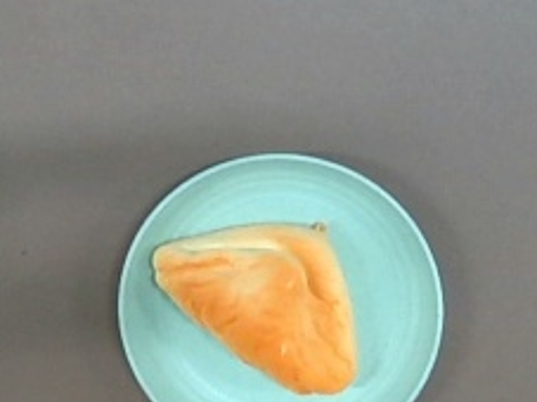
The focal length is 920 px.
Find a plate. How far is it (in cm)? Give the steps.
Location: (214, 398)
Endpoints: (119, 309), (441, 309)
Size in pixels = 441 - 119 = 322 px
Actual size ~ 20.0 cm
Distance = focal length * actual size / size in pixels = 920 * 20.0 / 322 = 57.1 cm
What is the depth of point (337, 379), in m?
0.56
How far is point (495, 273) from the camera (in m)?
0.57
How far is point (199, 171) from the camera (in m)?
0.57
